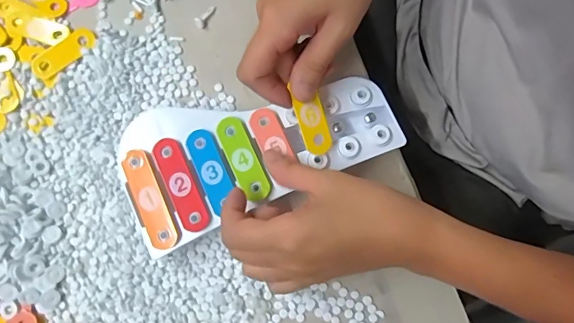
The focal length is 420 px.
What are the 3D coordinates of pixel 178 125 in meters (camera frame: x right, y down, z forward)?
(-0.091, -0.030, 0.353)

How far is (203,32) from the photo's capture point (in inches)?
15.77

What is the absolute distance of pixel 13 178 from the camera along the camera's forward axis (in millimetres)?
383

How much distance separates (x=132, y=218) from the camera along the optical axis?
37.9 centimetres

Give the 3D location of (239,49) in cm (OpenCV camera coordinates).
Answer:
(-4.5, -10.8, 39.9)

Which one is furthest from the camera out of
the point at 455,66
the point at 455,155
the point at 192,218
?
the point at 455,155

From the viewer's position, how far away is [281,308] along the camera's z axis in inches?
14.30

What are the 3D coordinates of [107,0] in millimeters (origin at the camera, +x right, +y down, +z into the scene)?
(-176, -158, 410)

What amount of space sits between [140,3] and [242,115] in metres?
0.166

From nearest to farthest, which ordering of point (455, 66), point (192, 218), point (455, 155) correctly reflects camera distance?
1. point (192, 218)
2. point (455, 66)
3. point (455, 155)

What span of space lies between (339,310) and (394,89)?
256 millimetres

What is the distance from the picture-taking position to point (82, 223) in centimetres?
38.3

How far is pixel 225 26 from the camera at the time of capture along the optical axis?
399 millimetres

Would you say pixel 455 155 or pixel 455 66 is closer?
pixel 455 66

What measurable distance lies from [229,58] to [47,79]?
173 mm

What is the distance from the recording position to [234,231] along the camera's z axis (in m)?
0.282

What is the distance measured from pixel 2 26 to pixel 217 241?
0.298 m

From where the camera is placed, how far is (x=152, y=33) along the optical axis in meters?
0.403

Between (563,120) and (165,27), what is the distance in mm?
350

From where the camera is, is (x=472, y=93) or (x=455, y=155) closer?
(x=472, y=93)

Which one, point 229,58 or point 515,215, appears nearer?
point 229,58

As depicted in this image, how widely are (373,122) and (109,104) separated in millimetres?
242

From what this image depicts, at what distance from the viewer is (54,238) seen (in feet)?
1.242
